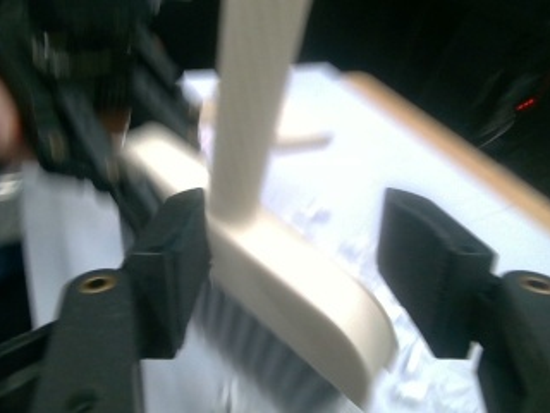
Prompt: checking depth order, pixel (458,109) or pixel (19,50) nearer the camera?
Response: Closer: pixel (19,50)

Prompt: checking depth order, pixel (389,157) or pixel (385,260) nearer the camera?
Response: Closer: pixel (385,260)

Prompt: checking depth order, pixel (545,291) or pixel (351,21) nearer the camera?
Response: Closer: pixel (545,291)

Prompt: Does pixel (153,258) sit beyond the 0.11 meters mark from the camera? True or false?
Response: false

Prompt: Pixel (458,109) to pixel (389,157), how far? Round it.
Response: That's roughly 1.47 meters.

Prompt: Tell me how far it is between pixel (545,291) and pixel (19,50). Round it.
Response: About 0.20 meters apart.

